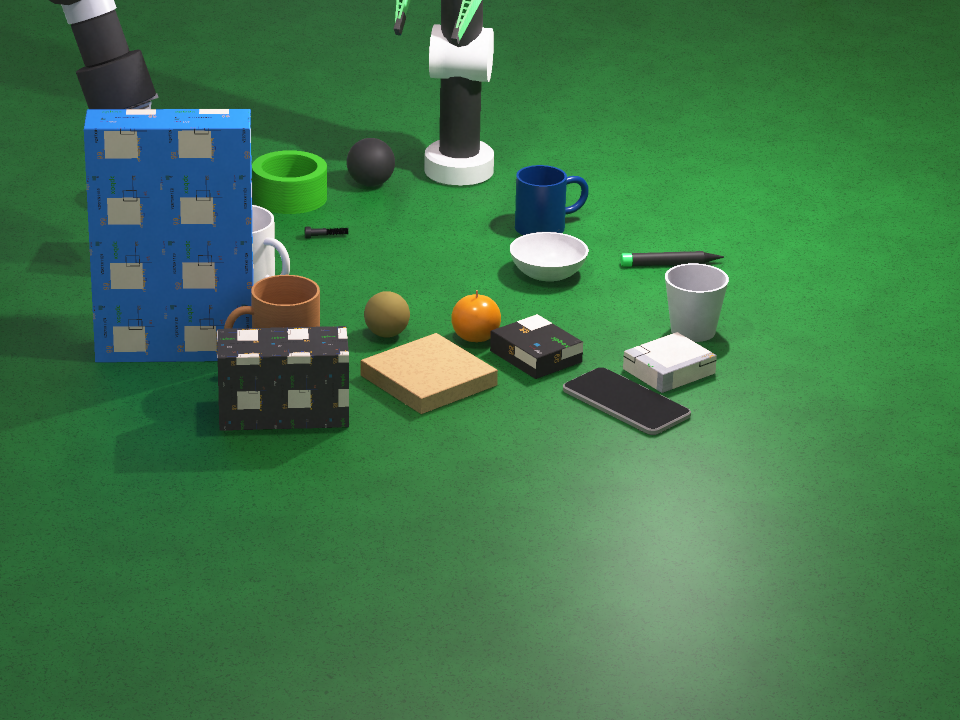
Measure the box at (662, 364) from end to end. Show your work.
Physical size ≈ 9.5 cm
Edges: (634, 375), (706, 349)
Apparent size = sqrt((706 - 634)^2 + (375 - 349)^2) = 77 px
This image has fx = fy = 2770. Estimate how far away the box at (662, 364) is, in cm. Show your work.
Depth = focal length * physical size / apparent size = 2770 * 9.5 / 77 = 341.8 cm
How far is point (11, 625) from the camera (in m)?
2.860
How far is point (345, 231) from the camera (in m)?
3.672
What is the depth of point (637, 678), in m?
2.803
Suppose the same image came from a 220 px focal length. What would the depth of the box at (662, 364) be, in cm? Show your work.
Depth = focal length * physical size / apparent size = 220 * 9.5 / 77 = 27.1 cm
